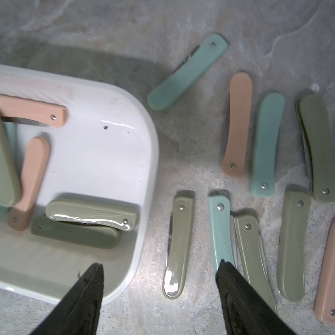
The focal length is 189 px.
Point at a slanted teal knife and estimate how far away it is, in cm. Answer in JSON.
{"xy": [187, 72], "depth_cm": 19.8}
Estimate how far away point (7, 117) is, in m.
0.22
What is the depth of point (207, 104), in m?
0.20
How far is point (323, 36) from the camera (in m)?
0.19
